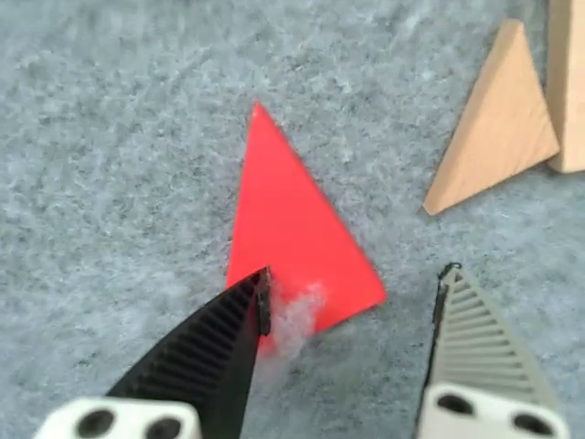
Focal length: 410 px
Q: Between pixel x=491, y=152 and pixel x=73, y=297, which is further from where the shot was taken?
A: pixel x=73, y=297
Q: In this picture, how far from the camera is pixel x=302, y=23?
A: 9.5 centimetres
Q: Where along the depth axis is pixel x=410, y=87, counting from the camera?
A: 10.2 centimetres
